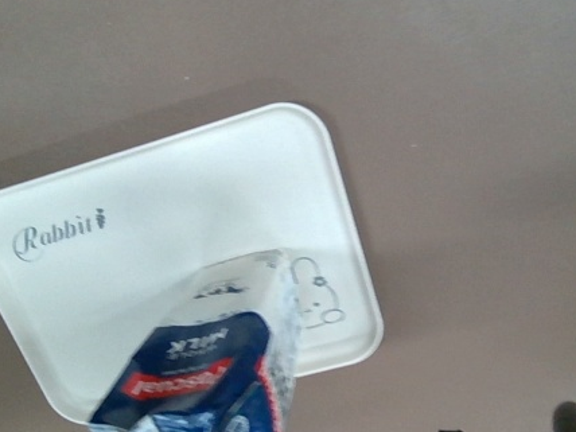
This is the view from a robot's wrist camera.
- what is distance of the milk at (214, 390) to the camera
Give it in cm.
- 24.7 centimetres
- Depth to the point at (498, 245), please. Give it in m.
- 0.400 metres
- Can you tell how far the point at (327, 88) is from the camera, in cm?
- 38.1 centimetres
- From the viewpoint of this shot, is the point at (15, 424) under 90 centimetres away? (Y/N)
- Y
